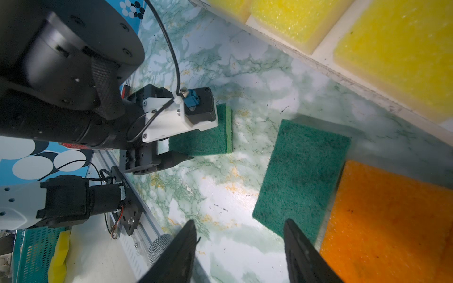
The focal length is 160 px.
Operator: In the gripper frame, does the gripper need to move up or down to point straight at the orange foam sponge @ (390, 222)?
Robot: down
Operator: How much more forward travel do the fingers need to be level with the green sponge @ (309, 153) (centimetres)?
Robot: roughly 7.7cm
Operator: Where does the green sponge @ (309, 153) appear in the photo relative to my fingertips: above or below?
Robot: above
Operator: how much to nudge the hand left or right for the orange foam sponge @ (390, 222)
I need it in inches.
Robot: right: 4.7in
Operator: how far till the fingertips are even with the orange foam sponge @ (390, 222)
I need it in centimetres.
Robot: roughly 1.9cm
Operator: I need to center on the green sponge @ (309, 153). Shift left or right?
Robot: right
